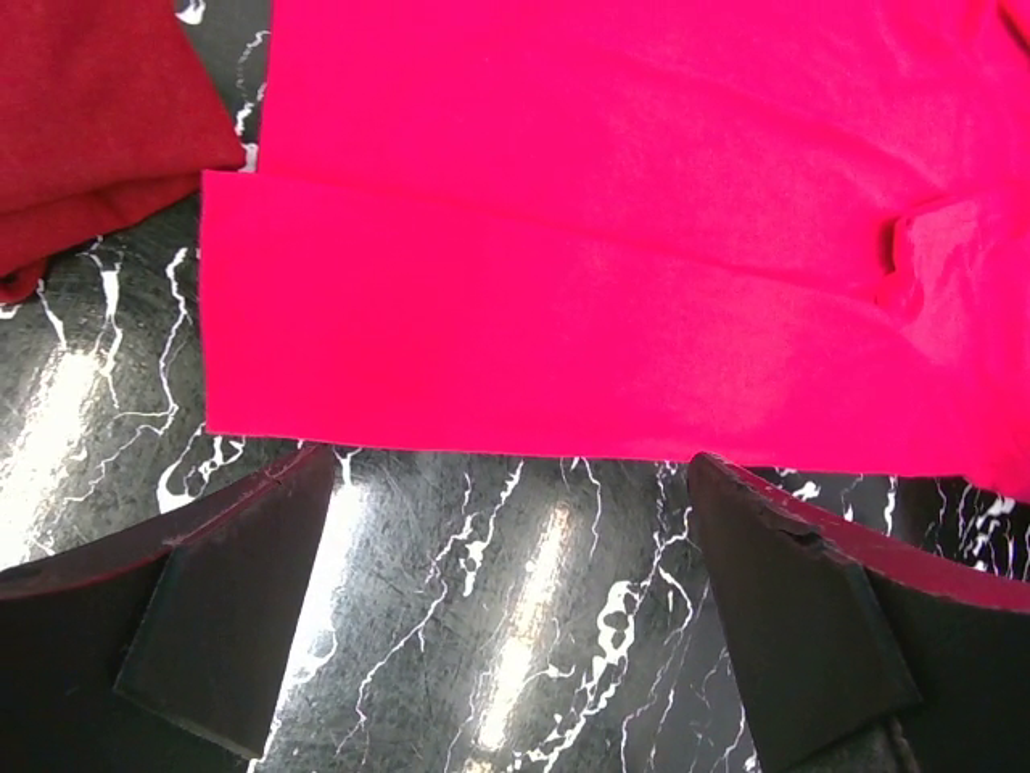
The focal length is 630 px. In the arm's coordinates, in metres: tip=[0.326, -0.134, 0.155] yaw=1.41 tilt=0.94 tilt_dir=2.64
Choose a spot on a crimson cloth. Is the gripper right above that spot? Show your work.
Crimson cloth: at (663, 229)
Spot straight below the gripper: (382, 434)
Gap right in the image ≈ 0.150 m
Gap up in the image ≈ 0.107 m
Image right, in the arm's axes = (cos(yaw), sin(yaw)) = (cos(1.41), sin(1.41)) = (0.160, 0.987)
Image up, in the arm's axes = (-sin(yaw), cos(yaw)) = (-0.987, 0.160)
Move = gap right × image right + gap up × image up = 0.150 × (0.160, 0.987) + 0.107 × (-0.987, 0.160) = (-0.082, 0.165) m
New position = tip + move = (0.326, -0.134) + (-0.082, 0.165) = (0.244, 0.031) m
Distance to move = √((-0.082)² + 0.165²) = 0.184 m
Lined up (within 0.02 m)? 0.184 ≥ 0.02, so no
